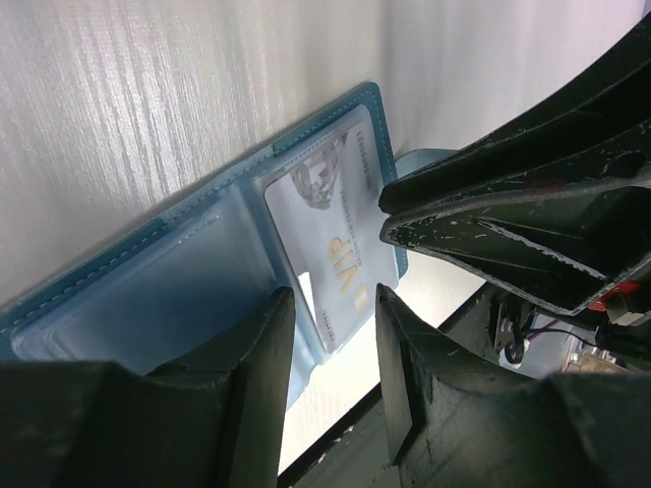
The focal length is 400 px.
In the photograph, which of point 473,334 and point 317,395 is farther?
point 473,334

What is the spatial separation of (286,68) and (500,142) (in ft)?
0.256

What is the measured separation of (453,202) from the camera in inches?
5.40

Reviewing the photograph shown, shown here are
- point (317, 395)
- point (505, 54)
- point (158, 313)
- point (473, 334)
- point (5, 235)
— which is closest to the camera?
point (5, 235)

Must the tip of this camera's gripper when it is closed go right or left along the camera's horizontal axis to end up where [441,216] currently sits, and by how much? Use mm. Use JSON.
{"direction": "right", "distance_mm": 38}

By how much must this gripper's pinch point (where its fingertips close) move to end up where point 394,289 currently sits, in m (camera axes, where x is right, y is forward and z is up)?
(0.032, 0.059, -0.004)

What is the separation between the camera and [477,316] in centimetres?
32.7

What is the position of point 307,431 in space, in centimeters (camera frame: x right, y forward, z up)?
(-1.2, 19.9, -9.4)

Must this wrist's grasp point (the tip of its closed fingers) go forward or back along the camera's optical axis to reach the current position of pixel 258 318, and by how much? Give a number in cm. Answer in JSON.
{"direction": "back", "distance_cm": 4.2}

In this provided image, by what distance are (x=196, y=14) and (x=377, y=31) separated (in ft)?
0.253

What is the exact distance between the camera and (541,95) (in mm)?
301

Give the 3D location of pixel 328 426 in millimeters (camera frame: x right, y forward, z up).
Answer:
(-1, 211, -97)

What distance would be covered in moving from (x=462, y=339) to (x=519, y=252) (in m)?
0.182

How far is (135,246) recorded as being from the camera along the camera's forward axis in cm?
10.6

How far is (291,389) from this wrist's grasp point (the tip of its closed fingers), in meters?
0.050

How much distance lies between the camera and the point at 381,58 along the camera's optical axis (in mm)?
161

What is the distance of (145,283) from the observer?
10.8 cm

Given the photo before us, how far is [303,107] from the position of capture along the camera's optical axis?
0.455ft

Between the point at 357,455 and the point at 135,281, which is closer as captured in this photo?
the point at 135,281

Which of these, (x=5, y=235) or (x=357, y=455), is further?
(x=357, y=455)

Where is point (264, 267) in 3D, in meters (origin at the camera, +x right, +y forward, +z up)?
(-0.023, 0.138, -0.008)

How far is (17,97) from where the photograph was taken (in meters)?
0.082

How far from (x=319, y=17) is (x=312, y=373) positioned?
148mm

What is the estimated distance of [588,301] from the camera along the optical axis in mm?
146

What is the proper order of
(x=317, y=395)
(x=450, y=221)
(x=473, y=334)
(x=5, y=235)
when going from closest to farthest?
1. (x=5, y=235)
2. (x=450, y=221)
3. (x=317, y=395)
4. (x=473, y=334)
